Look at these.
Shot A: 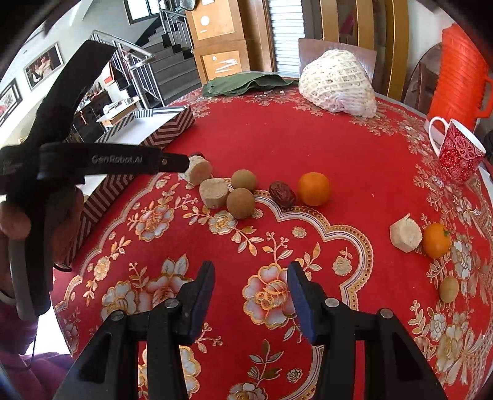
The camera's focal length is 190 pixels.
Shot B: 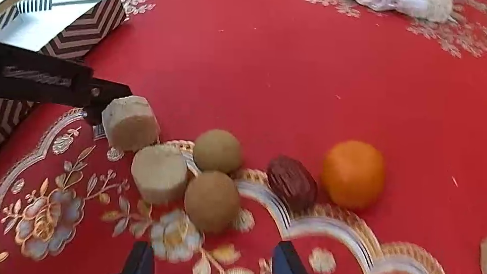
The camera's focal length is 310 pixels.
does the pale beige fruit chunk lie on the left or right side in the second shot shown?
left

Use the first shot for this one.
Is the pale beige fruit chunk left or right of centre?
right

